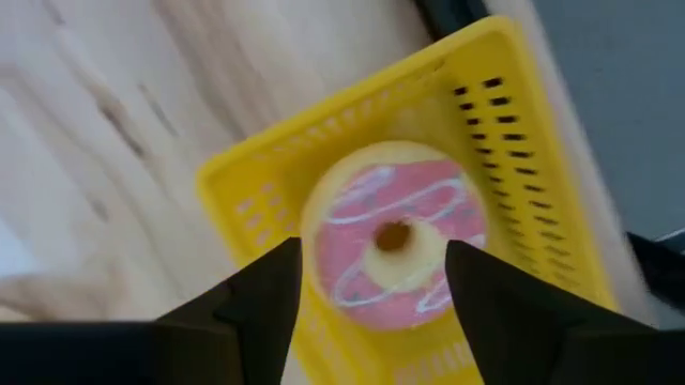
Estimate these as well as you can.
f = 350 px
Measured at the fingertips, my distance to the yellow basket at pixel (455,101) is 0.086 m.
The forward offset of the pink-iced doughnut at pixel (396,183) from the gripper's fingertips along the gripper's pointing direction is 0.036 m.
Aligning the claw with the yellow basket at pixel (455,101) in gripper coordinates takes 0.040 m to the right and 0.041 m up.
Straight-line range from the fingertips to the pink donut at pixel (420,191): 0.042 m.
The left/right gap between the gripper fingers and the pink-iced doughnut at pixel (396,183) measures 0.011 m to the right.
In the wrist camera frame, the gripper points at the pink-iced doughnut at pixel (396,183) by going up.
